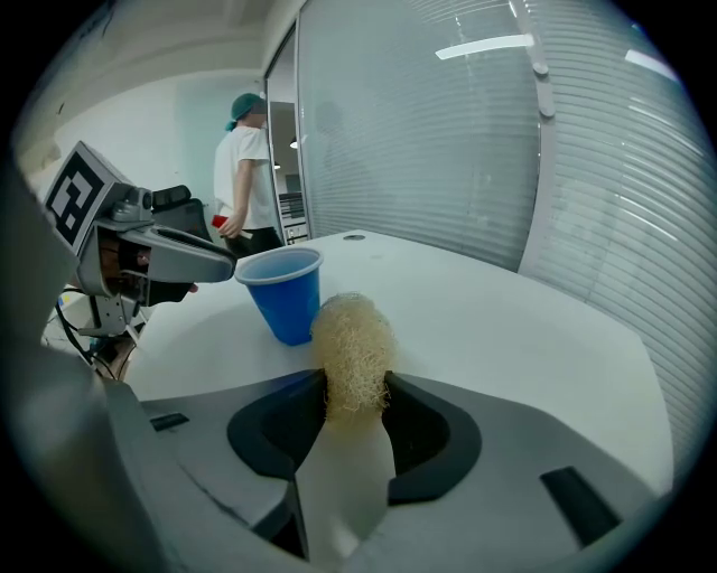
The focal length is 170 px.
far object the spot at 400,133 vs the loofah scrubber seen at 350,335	The spot at 400,133.
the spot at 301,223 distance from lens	2.04 m.
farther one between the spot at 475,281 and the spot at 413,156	The spot at 413,156.
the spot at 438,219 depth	0.40 m.
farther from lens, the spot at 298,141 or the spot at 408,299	The spot at 298,141.
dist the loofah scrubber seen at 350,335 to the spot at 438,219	0.42 m.
